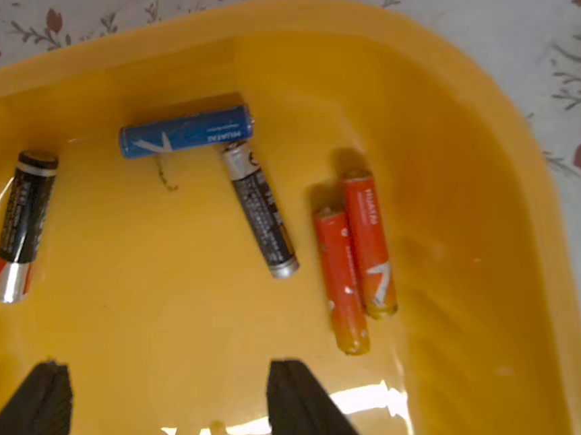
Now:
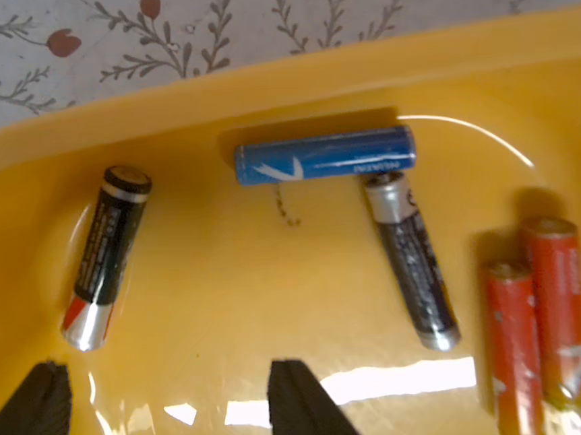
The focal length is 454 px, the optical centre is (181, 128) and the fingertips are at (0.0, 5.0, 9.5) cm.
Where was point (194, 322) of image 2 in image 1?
[100, 276]
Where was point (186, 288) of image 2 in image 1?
[92, 247]
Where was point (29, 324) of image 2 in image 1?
out of view
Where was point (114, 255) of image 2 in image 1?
[29, 221]
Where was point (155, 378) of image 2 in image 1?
[71, 325]
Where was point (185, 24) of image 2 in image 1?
[81, 35]
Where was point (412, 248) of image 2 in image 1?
[255, 198]
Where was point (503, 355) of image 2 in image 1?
[332, 279]
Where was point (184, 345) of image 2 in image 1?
[93, 296]
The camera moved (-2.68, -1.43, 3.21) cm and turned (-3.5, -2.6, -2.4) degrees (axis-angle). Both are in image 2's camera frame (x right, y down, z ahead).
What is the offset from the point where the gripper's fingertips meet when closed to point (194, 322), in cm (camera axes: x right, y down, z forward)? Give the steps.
Same point in image 1: (100, 276)
Lens distortion: small
Corrected for the turn = (100, 276) rotated by (3.5, 2.6, 2.4) degrees = (117, 242)
Parallax in y = 242 - 322 = -80 px
Pixels from centre = 242 - 128 = 114 px
Depth = (focal length * move down - pixels from centre * move ahead) / parallax = (454 * (-1.43) - 114 * 3.21) / (-80) = (-649.22 - 365.94) / (-80) = -1015.16 / (-80) = 12.7 cm
Right of the camera ≈ 0.4 cm
Down from the camera ≈ 5.2 cm
From the fingertips = (right, down, depth) - fingertips = (0.4, 5.2, 12.7) - (0.0, 5.0, 9.5) = (0.4, 0.2, 3.2) cm
Would closing now pinch that exact spot? no
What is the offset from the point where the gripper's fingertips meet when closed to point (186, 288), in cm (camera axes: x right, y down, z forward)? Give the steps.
Same point in image 1: (92, 247)
Lens distortion: small
Corrected for the turn = (92, 247) rotated by (3.5, 2.6, 2.4) degrees = (110, 214)
Parallax in x = 110 - 186 = -76 px
Pixels from centre = 110 - 181 = -71 px
Depth = (focal length * move right - pixels from centre * move ahead) / parallax = (454 * (-2.68) - (-71) * 3.21) / (-76) = (-1216.72 - (-227.91)) / (-76) = -988.81 / (-76) = 13.0 cm
Right of the camera ≈ 0.2 cm
Down from the camera ≈ 4.3 cm
From the fingertips = (right, down, depth) - fingertips = (0.2, 4.3, 13.0) - (0.0, 5.0, 9.5) = (0.2, -0.7, 3.5) cm
Would closing now pinch that exact spot? no
